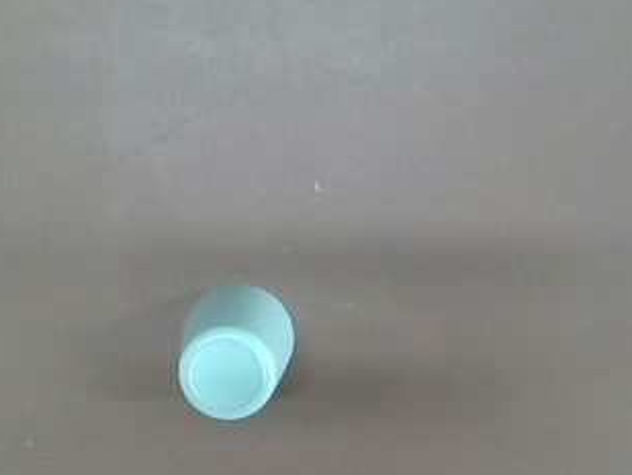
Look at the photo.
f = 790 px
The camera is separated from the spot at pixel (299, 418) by 0.540 metres.
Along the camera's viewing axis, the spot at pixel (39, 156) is 0.513 metres out.
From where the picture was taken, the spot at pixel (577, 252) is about 0.527 metres away.
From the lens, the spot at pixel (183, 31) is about 0.504 metres away.
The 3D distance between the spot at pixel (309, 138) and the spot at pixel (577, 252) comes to 0.191 metres.
